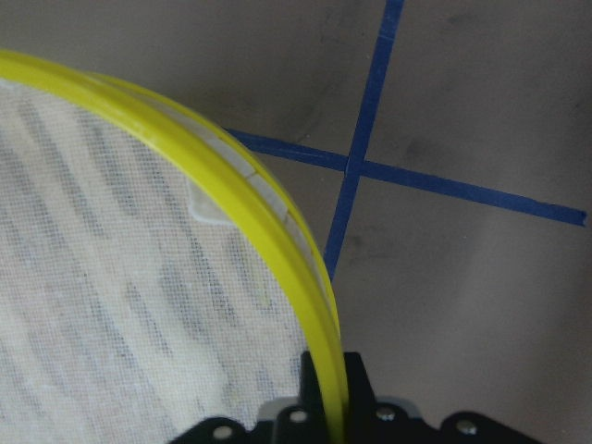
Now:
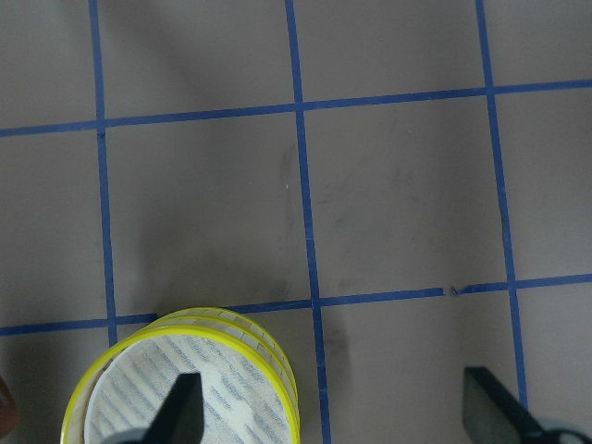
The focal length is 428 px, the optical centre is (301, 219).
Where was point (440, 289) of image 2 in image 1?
[582, 215]
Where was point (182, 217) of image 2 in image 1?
out of view
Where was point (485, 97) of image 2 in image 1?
out of view
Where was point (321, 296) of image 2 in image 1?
[368, 157]
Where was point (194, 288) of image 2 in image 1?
[134, 62]
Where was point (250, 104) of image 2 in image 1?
out of view
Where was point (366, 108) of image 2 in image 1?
out of view
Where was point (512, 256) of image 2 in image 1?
out of view
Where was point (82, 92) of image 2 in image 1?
out of view
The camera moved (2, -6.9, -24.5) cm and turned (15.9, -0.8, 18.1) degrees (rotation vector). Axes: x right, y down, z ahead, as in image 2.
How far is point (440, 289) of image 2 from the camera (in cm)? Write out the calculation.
Same point in image 1: (582, 215)
Lens distortion: small
With the camera's turn undone = (582, 215) rotated by (-15.9, 0.8, -18.1) degrees = (596, 243)
Parallax in x = 596 − 440 = 156 px
Pixels from centre = 596 − 301 = 295 px
Depth = (focal length × move right − pixels from centre × move ahead) ÷ parallax = (428 × 2 − 295 × (-24.5)) ÷ 156 = (856 − (-7227.5)) ÷ 156 = 8083.5 ÷ 156 = 51.8 cm
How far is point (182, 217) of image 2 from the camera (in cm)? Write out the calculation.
Same point in image 1: out of view, so can't triangulate
Depth ≈ 51.6 cm
